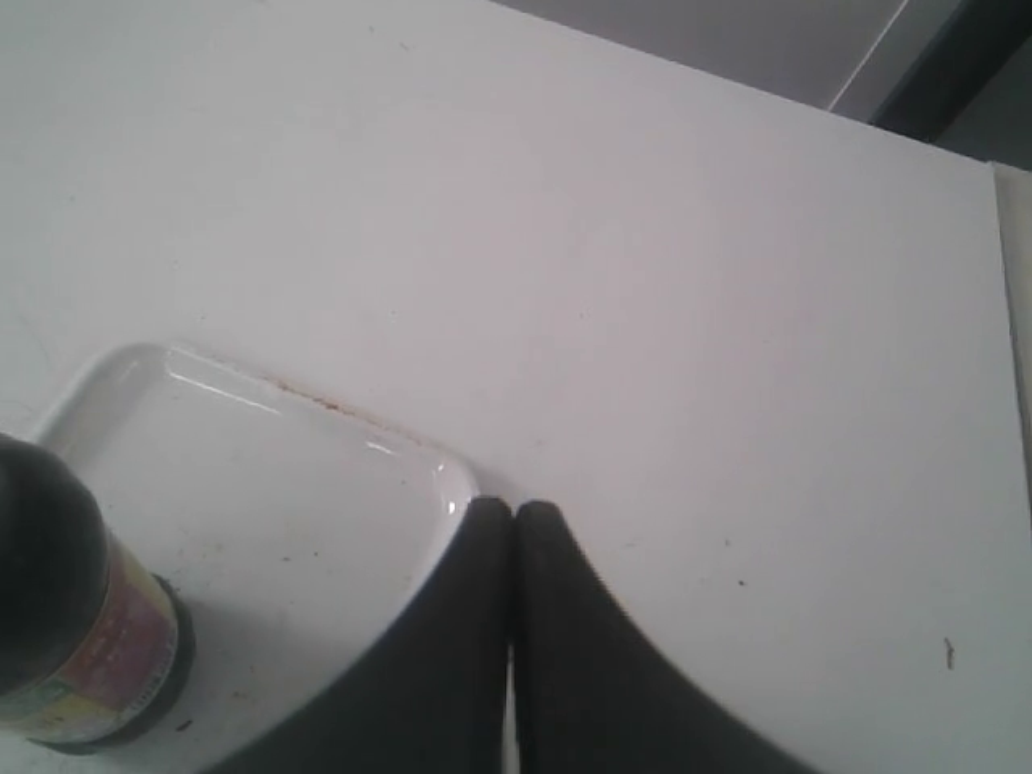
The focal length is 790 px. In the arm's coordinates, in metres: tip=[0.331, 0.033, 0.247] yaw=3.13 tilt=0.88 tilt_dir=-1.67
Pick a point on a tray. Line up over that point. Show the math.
Tray: pixel (308, 502)
Where the gripper would land: (430, 718)
Offset right in the picture ≈ -0.061 m
Offset up in the picture ≈ 0.087 m
Picture right, in the arm's axes = (cos(yaw), sin(yaw)) = (cos(3.13), sin(3.13)) = (-1.000, 0.012)
Picture up, in the arm's axes = (-sin(yaw), cos(yaw)) = (-0.012, -1.000)
Move = offset right × picture right + offset up × picture up = -0.061 × (-1.000, 0.012) + 0.087 × (-0.012, -1.000) = (0.060, -0.088) m
New position = tip + move = (0.331, 0.033) + (0.060, -0.088) = (0.391, -0.055) m
Length of the move = √(0.060² + (-0.088)²) = 0.107 m
Lined up already (within 0.02 m)? 0.107 ≥ 0.02, so no
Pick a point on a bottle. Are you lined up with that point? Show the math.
Bottle: pixel (73, 605)
Where the gripper would land: (430, 718)
Offset right in the picture ≈ -0.094 m
Offset up in the picture ≈ 0.010 m
Picture right, in the arm's axes = (cos(yaw), sin(yaw)) = (cos(3.13), sin(3.13)) = (-1.000, 0.012)
Picture up, in the arm's axes = (-sin(yaw), cos(yaw)) = (-0.012, -1.000)
Move = offset right × picture right + offset up × picture up = -0.094 × (-1.000, 0.012) + 0.010 × (-0.012, -1.000) = (0.094, -0.011) m
New position = tip + move = (0.331, 0.033) + (0.094, -0.011) = (0.425, 0.022) m
Length of the move = √(0.094² + (-0.011)²) = 0.095 m
Lined up (within 0.02 m)? 0.095 ≥ 0.02, so no
